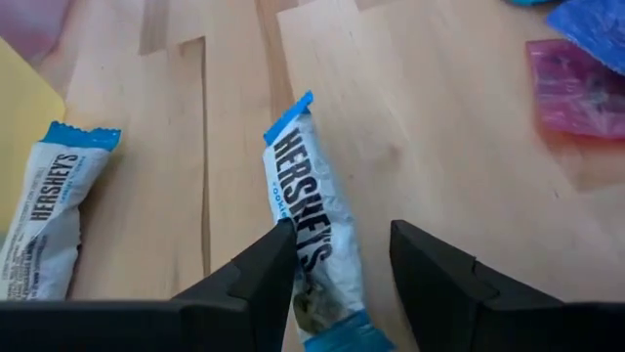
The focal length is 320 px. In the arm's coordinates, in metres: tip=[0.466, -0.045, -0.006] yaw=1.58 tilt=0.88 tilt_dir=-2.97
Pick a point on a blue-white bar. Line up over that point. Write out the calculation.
Blue-white bar: at (311, 210)
Where the gripper would land: (344, 234)
Gap right in the image ≈ -0.007 m
Gap up in the image ≈ 0.001 m
Image right, in the arm's axes = (cos(yaw), sin(yaw)) = (cos(1.58), sin(1.58)) = (-0.009, 1.000)
Image up, in the arm's axes = (-sin(yaw), cos(yaw)) = (-1.000, -0.009)
Move = gap right * image right + gap up * image up = -0.007 * (-0.009, 1.000) + 0.001 * (-1.000, -0.009) = (-0.001, -0.007) m
Target = tip + move = (0.466, -0.045) + (-0.001, -0.007) = (0.465, -0.052) m
Distance to move = sqrt((-0.001)^2 + (-0.007)^2) = 0.007 m
Lined up to begin with (within 0.02 m)? 0.007 < 0.02, so yes
